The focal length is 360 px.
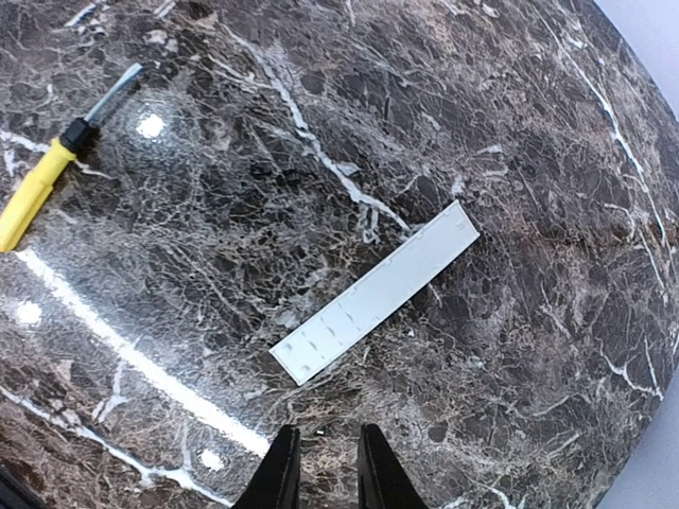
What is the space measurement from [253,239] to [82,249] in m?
0.108

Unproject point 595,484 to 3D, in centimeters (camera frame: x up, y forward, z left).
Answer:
(-24.9, 26.7, -29.0)

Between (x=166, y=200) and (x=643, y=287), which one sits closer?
(x=166, y=200)

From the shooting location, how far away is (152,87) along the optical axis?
19.2 centimetres

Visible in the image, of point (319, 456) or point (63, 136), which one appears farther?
point (319, 456)

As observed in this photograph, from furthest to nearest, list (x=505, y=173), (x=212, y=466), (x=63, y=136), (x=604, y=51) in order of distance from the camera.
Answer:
(x=604, y=51) > (x=505, y=173) > (x=212, y=466) > (x=63, y=136)

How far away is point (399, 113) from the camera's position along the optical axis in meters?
0.220

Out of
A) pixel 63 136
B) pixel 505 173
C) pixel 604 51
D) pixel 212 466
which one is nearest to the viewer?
pixel 63 136

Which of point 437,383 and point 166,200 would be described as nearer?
point 166,200

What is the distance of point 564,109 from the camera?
0.247 metres

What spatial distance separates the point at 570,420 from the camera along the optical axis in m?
0.252

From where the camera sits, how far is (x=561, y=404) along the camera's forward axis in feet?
0.818

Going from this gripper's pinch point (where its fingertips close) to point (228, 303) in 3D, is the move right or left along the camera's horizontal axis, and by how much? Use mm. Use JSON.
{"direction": "left", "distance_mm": 58}

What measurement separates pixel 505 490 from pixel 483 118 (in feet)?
0.990

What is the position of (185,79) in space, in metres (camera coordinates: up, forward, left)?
(0.110, 0.196, 0.090)

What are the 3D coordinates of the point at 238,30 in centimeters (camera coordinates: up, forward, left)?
(14.7, 20.1, 5.9)

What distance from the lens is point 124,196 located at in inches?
7.52

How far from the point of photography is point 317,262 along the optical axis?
21.2 cm

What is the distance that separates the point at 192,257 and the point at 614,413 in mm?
406

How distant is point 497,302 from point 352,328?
10.6 cm

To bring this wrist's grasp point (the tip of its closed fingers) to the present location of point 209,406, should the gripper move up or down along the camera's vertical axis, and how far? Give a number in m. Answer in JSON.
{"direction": "down", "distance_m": 0.040}

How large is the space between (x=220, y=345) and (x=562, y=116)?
31.3 cm

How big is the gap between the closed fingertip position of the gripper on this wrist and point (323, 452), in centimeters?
14.2

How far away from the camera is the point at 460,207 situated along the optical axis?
0.742 feet

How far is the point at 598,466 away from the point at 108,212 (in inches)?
19.31

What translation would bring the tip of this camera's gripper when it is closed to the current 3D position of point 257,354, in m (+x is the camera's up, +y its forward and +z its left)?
(-0.006, 0.112, 0.043)

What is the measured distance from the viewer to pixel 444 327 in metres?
0.226
